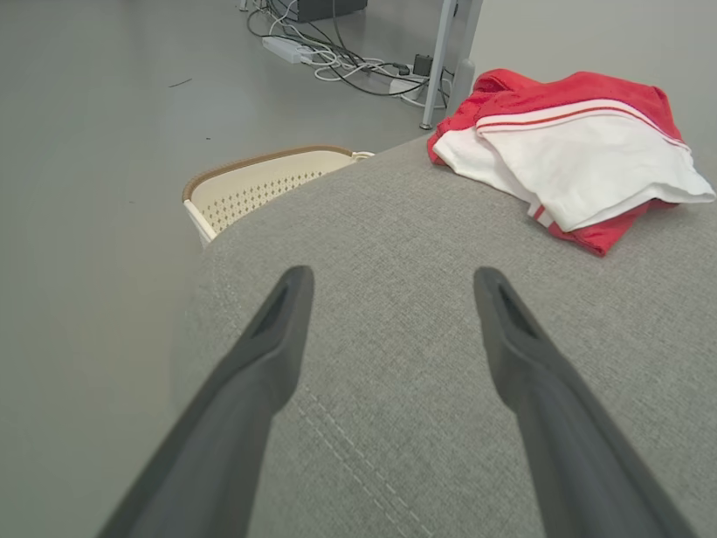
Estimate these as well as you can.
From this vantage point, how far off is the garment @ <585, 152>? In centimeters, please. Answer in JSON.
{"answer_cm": 27.2}
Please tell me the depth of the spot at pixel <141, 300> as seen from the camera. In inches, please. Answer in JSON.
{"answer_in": 29.4}
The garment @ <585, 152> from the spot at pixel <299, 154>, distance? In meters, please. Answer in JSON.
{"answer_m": 0.604}
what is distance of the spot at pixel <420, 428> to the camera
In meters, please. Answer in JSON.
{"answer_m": 0.191}
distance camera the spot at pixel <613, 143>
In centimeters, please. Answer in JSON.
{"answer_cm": 27.7}
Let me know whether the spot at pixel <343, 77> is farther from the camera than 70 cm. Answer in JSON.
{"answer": true}
